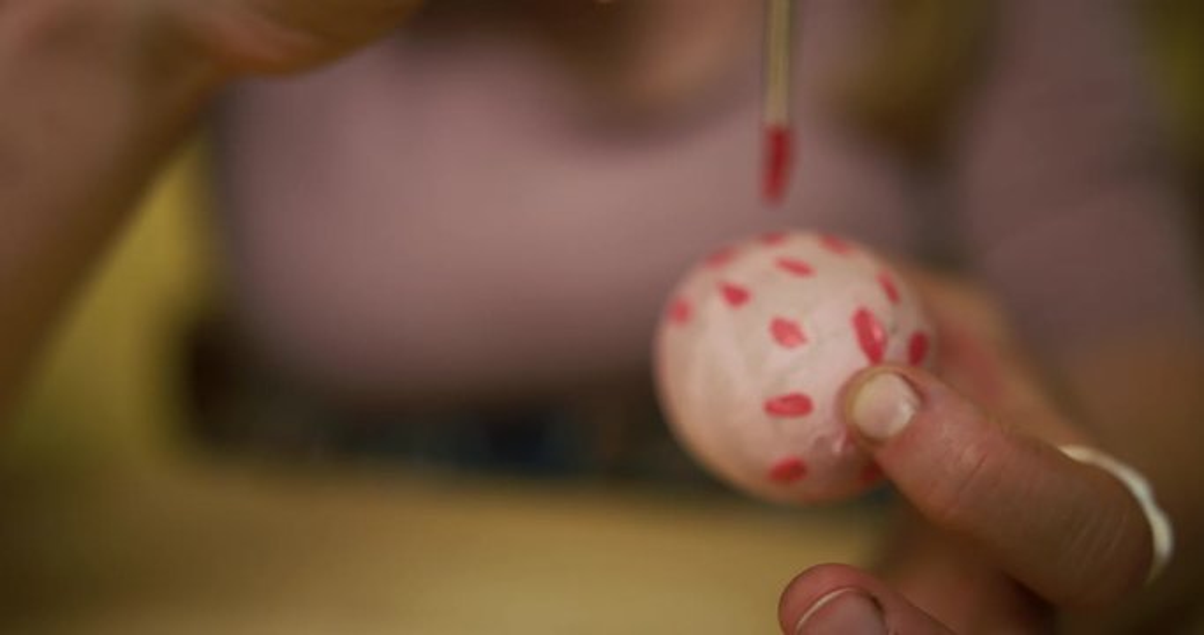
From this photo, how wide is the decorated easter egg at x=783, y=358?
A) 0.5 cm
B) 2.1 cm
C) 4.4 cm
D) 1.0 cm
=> C
